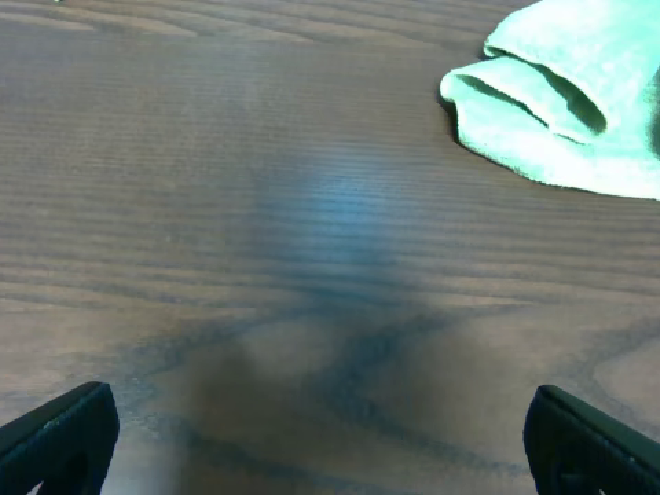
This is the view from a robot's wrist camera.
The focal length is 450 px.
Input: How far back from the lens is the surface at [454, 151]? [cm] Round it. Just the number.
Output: 26
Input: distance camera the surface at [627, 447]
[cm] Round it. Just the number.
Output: 7
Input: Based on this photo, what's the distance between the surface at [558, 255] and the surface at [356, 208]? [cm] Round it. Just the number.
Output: 11
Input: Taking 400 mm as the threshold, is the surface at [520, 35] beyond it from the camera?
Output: No.
